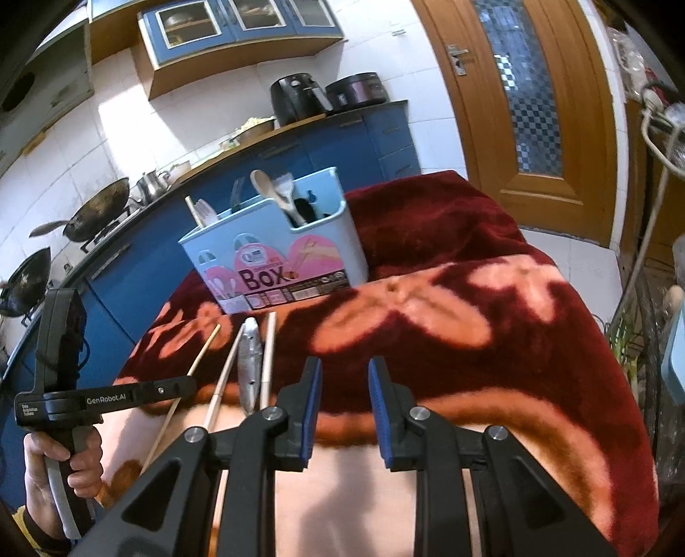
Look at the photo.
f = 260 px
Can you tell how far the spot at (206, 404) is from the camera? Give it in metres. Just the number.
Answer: 0.195
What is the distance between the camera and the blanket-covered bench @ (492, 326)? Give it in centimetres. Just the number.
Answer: 16.0
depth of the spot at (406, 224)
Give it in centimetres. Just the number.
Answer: 31.5
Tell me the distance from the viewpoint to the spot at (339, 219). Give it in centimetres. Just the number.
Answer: 22.8
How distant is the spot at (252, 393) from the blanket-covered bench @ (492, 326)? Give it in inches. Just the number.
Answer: 7.2
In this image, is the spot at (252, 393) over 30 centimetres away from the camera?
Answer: no
